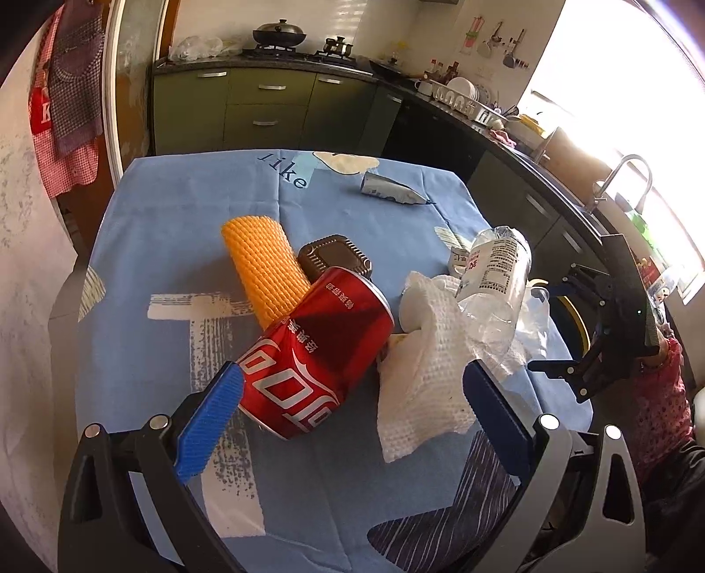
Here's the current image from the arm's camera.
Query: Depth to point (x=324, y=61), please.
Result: It's about 118 centimeters away.
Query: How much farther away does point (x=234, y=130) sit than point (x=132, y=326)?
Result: Looks like 101 centimeters.
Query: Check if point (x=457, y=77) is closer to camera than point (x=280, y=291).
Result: Nope
